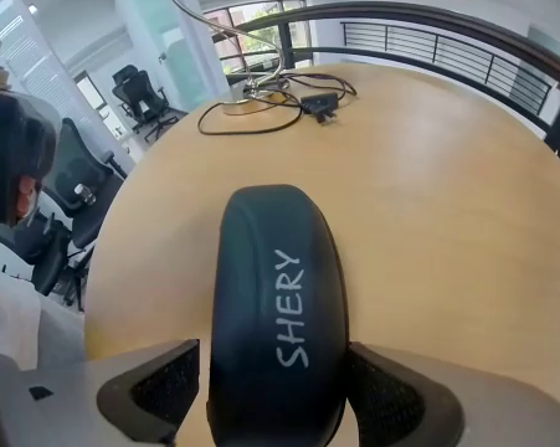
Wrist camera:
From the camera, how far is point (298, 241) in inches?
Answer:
3.9 inches
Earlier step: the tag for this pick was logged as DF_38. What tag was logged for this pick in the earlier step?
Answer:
The tag logged for this pick was DF_38.
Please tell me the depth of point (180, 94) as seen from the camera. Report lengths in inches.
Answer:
74.4 inches
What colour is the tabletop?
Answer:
Light brown
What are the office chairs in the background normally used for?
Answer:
They are normally used for sitting on.
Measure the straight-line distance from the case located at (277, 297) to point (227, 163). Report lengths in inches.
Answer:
8.6 inches
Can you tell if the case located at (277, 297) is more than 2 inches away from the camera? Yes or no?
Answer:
Yes
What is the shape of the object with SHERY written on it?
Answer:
Long with rounded ends
